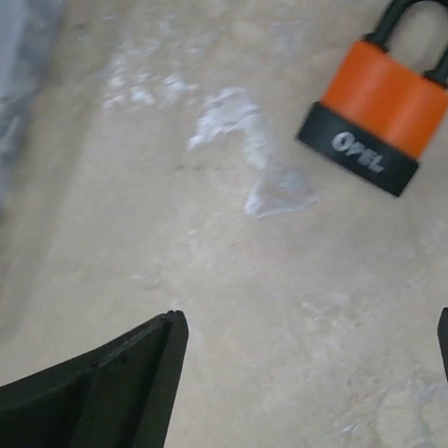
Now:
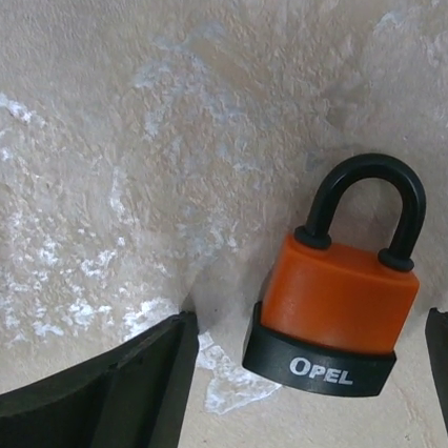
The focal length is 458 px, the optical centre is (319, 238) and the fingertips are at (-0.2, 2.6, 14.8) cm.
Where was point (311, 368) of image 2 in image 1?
[351, 145]
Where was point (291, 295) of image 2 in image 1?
[348, 79]
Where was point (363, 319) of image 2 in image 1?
[401, 116]
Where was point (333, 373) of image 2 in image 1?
[370, 154]
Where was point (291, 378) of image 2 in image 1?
[331, 151]
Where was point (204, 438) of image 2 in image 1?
[234, 241]
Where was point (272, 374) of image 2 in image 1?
[317, 144]
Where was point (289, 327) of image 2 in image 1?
[341, 106]
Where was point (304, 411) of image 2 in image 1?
[326, 235]
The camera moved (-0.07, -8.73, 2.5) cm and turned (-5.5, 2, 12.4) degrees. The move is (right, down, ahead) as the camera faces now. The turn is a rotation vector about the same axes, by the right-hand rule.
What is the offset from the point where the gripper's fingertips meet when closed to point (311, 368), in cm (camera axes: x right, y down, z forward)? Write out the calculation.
Match in image 1: (351, 145)
Lens distortion: small
Corrected for the turn = (351, 145) rotated by (5.5, -2, -12.4) degrees = (310, 95)
Shift in y = 95 - 368 = -273 px
Pixels from centre = 95 - 238 = -143 px
Depth = (focal length * move down - pixels from centre * move ahead) / shift = (458 * (-8.73) - (-143) * 2.5) / (-273) = (-3998.34 - (-357.5)) / (-273) = -3640.84 / (-273) = 13.3 cm
Right of the camera = (x - centre x) * depth / focal length = (311 - 319) * 13.3 / 458 = -0.2 cm
Down from the camera = (y - centre y) * depth / focal length = (368 - 238) * 13.3 / 458 = 3.8 cm
From the fingertips = (right, down, depth) - fingertips = (-0.2, 3.8, 13.3) - (-0.2, 2.6, 14.8) = (0.0, 1.2, -1.5) cm
Would the fingertips close on that exact spot? yes
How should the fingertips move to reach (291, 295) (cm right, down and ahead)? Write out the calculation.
Match in image 1: (348, 79)
Lens distortion: small
Corrected for the turn = (348, 79) rotated by (5.5, -2, -12.4) degrees = (292, 27)
Shift in y = 27 - 295 = -268 px
Pixels from centre = 27 - 238 = -211 px
Depth = (focal length * move down - pixels from centre * move ahead) / shift = (458 * (-8.73) - (-211) * 2.5) / (-268) = (-3998.34 - (-527.5)) / (-268) = -3470.84 / (-268) = 13.0 cm
Right of the camera = (x - centre x) * depth / focal length = (291 - 319) * 13.0 / 458 = -0.8 cm
Down from the camera = (y - centre y) * depth / focal length = (295 - 238) * 13.0 / 458 = 1.6 cm
From the fingertips = (right, down, depth) - fingertips = (-0.8, 1.6, 13.0) - (-0.2, 2.6, 14.8) = (-0.6, -1.0, -1.8) cm
Would the fingertips close on that exact spot? no
